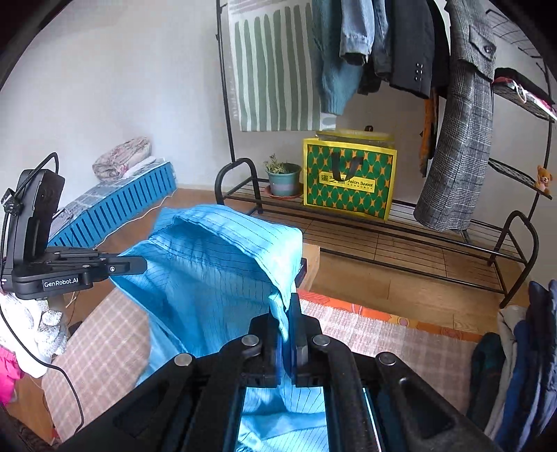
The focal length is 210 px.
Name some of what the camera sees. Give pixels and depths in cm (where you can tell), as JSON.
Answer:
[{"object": "blue crate", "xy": [115, 209], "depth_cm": 132.9}, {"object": "garment", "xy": [209, 264]}, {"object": "checked cover", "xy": [383, 344], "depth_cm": 28.3}]

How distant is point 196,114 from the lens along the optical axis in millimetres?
1340

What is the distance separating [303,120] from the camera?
702mm

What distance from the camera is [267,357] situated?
0.075 m

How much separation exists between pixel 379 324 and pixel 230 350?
0.320m

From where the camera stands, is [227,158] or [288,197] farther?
[227,158]

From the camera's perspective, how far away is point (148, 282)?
0.188 m

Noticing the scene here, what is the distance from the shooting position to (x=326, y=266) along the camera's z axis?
2.843ft

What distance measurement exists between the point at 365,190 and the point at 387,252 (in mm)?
358

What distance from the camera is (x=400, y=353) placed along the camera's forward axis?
0.865ft

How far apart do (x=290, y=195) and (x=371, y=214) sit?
0.359 meters

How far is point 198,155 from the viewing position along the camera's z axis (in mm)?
1563

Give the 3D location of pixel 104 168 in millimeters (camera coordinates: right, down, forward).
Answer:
(-1770, -741, 1504)

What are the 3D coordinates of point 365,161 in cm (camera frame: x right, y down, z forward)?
(27.7, -26.5, 63.1)

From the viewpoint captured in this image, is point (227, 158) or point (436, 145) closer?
point (436, 145)

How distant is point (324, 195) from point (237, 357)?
0.759 meters

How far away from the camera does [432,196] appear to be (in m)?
0.490
